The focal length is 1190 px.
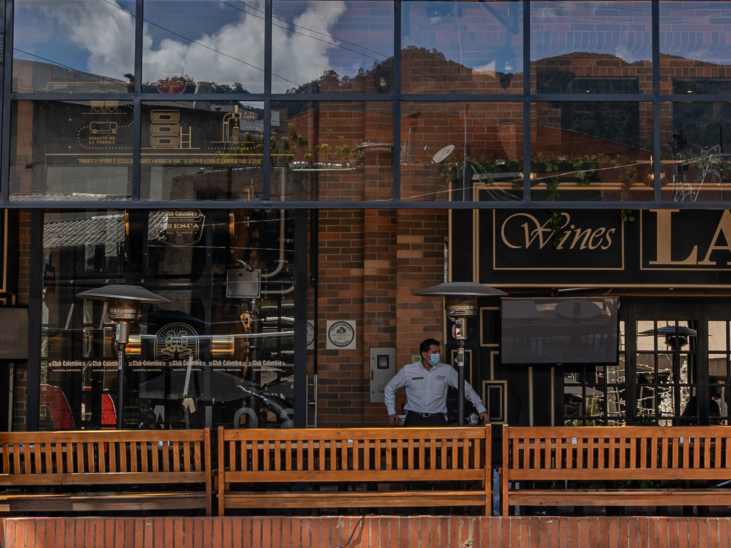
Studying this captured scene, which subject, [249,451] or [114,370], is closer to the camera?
[249,451]

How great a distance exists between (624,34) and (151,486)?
5.33 metres

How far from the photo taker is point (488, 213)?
13615 mm

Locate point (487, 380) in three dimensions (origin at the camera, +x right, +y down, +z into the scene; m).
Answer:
(1.44, 1.25, 13.93)

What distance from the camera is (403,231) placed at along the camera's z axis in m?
13.9

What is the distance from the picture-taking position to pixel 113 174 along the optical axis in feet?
31.8

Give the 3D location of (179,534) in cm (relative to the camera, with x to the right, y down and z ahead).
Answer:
(-145, 204, 942)

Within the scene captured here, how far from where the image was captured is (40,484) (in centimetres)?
964

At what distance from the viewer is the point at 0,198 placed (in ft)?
31.6

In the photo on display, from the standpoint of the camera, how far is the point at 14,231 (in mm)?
14482

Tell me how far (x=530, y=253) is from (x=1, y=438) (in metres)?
6.49

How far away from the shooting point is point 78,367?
548 inches

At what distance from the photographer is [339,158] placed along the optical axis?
961 centimetres

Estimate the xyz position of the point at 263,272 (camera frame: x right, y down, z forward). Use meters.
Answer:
(-1.17, -0.02, 13.92)

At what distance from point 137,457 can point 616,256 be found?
6451 millimetres

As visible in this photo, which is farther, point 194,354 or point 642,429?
point 194,354

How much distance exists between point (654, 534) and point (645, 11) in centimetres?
422

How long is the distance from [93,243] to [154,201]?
4.71m

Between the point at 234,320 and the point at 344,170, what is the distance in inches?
183

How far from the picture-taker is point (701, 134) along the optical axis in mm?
9534

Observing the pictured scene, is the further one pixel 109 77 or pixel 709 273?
pixel 709 273
